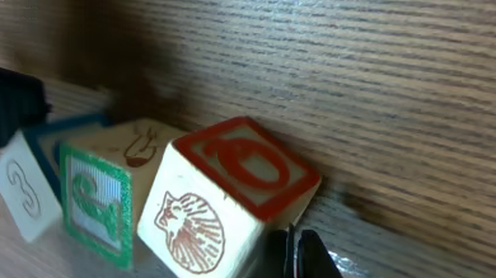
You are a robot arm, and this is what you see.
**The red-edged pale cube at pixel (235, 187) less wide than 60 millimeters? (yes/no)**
Yes

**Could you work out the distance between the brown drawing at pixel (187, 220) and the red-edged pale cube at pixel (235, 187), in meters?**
0.014 meters

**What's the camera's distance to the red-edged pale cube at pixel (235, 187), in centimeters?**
9.2 centimeters

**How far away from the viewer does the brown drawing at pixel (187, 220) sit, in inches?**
3.7 inches

